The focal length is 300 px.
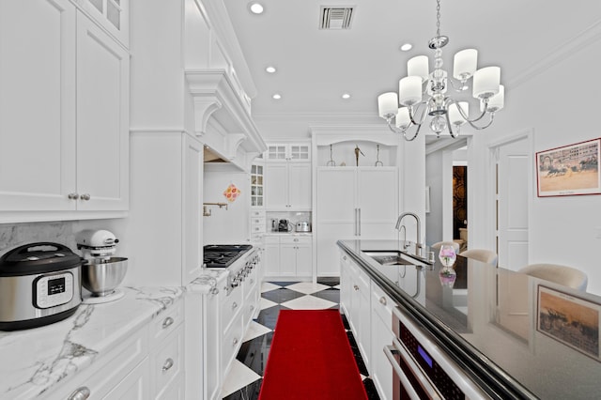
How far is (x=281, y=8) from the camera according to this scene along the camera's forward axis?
2691 mm

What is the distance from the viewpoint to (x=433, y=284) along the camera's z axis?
1447 mm

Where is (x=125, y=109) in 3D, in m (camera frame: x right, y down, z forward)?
(-0.92, -0.48, 1.59)

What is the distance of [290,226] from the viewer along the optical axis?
224 inches

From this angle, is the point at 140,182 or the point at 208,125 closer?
the point at 140,182

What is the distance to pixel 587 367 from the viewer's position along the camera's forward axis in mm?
654

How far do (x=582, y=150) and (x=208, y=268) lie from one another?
395 centimetres

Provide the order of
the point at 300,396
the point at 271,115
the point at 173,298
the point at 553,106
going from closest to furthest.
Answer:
the point at 173,298
the point at 300,396
the point at 553,106
the point at 271,115

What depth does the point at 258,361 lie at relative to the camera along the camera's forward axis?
2477 millimetres

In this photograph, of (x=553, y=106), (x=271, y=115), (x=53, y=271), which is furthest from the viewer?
(x=271, y=115)

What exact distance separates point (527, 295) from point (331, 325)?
2.23 meters

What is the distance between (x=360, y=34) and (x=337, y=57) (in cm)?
49

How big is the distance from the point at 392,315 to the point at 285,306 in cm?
262

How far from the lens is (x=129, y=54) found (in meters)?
1.63

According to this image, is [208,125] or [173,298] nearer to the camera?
[173,298]

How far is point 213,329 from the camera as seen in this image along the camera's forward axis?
71.5 inches

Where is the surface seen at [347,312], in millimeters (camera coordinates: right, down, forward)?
(483, 1143, 3074)

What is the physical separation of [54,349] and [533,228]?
477cm

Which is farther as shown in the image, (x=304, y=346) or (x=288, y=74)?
(x=288, y=74)

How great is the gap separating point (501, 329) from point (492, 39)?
3.55 m

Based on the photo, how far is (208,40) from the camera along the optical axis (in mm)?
2066

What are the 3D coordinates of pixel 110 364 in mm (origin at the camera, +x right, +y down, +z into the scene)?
(-628, 545, 997)

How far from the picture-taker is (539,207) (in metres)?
3.80
